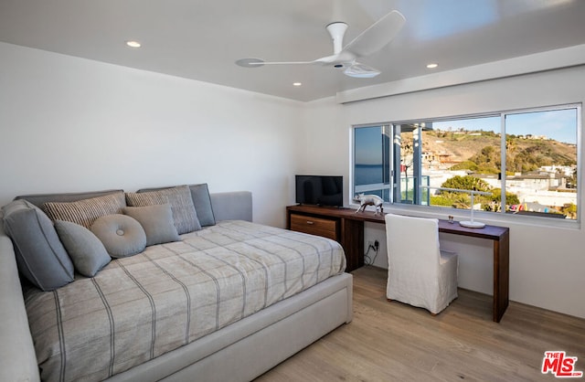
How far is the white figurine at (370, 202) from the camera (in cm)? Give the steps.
Endpoints: (354, 199), (383, 202)
Actual span: about 36.5 cm
Span in pixels = sqrt((383 - 354)^2 + (202 - 199)^2) = 29 px
Focal length: about 320 px
Depth = focal length * actual span / span in pixels = 320 * 36.5 / 29 = 402.8 cm
